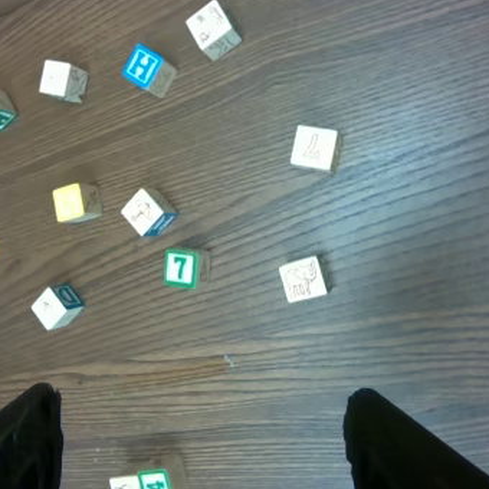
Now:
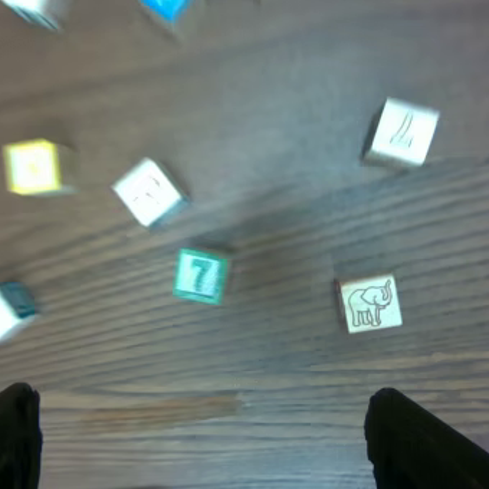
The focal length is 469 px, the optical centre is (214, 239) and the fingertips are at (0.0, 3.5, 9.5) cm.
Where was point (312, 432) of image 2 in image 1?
[281, 385]
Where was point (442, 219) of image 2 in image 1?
[363, 209]
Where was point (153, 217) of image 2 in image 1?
[146, 230]
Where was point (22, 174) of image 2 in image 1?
[62, 208]
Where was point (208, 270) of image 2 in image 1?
[185, 264]
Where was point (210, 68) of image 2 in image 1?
[183, 115]
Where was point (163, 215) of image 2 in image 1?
[157, 227]
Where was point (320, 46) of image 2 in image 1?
[258, 90]
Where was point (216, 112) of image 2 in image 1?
[190, 147]
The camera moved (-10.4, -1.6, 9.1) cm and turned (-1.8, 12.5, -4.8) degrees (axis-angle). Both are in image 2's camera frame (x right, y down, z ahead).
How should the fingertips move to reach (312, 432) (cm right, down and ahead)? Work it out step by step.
In image 1: (281, 385)
Lens distortion: small
With the camera's turn undone = (281, 385) rotated by (1.8, -12.5, 4.8) degrees = (166, 369)
Disparity in x = 166 − 312 = -146 px
Pixels from centre = 166 − 214 = -48 px
Depth = (focal length × move right − pixels from centre × move ahead) ÷ disparity = (469 × (-10.4) − (-48) × 9.1) ÷ (-146) = (-4877.6 − (-436.8)) ÷ (-146) = -4440.8 ÷ (-146) = 30.4 cm
Right of the camera = (x − centre x) × depth ÷ focal length = (312 − 214) × 30.4 ÷ 469 = 6.4 cm
Down from the camera = (y − centre y) × depth ÷ focal length = (432 − 239) × 30.4 ÷ 469 = 12.5 cm
Offset = (right, down, depth) − fingertips = (6.4, 12.5, 30.4) − (0.0, 3.5, 9.5) = (6.4, 9.0, 20.9) cm
If I closed now, would that point be between the fingertips? no
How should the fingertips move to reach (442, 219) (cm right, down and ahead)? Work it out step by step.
In image 1: (363, 209)
Lens distortion: small
With the camera's turn undone = (363, 209) rotated by (1.8, -12.5, 4.8) degrees = (259, 204)
Disparity in x = 259 − 442 = -183 px
Pixels from centre = 259 − 214 = 45 px
Depth = (focal length × move right − pixels from centre × move ahead) ÷ disparity = (469 × (-10.4) − 45 × 9.1) ÷ (-183) = (-4877.6 − 409.5) ÷ (-183) = -5287.1 ÷ (-183) = 28.9 cm
Right of the camera = (x − centre x) × depth ÷ focal length = (442 − 214) × 28.9 ÷ 469 = 14.0 cm
Down from the camera = (y − centre y) × depth ÷ focal length = (219 − 239) × 28.9 ÷ 469 = -1.2 cm
Offset = (right, down, depth) − fingertips = (14.0, -1.2, 28.9) − (0.0, 3.5, 9.5) = (14.0, -4.7, 19.4) cm
If I closed now, would that point be between the fingertips? no
